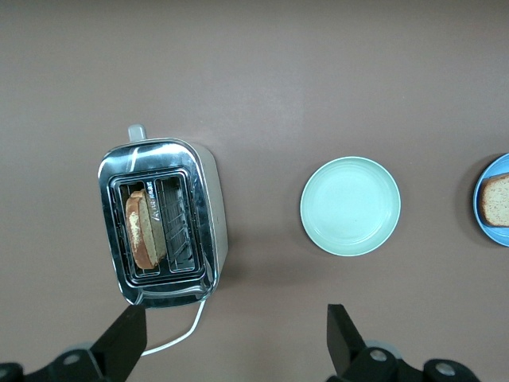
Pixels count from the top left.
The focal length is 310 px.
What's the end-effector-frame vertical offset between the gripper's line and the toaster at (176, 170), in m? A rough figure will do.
Up 0.07 m.
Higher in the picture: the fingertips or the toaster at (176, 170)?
The toaster at (176, 170).
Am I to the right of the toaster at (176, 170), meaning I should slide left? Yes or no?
Yes.
